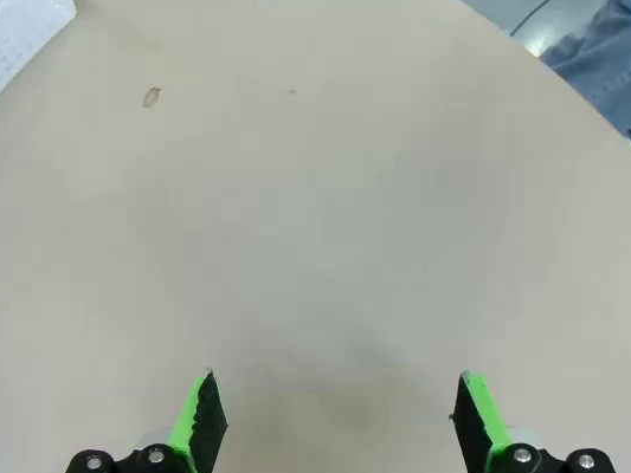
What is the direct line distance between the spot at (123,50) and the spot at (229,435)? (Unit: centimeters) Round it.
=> 28 centimeters
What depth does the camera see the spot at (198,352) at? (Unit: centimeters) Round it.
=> 24 centimeters
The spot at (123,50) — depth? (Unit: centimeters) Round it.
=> 28 centimeters
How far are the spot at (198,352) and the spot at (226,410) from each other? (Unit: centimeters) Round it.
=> 4 centimeters
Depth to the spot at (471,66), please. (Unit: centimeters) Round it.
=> 30 centimeters
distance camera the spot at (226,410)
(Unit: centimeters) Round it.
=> 23 centimeters
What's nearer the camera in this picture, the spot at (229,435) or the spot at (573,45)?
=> the spot at (229,435)
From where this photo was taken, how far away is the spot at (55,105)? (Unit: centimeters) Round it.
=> 27 centimeters
